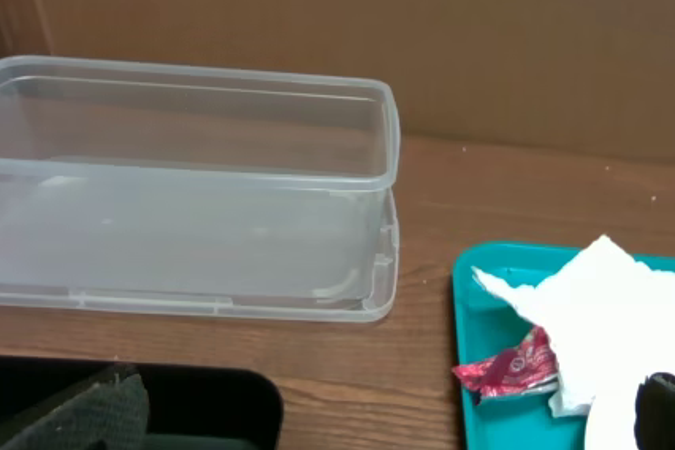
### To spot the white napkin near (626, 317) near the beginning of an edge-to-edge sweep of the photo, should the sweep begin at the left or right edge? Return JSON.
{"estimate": "right"}

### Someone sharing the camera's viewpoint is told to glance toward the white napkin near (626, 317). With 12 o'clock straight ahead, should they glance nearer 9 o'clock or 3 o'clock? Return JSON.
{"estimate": "3 o'clock"}

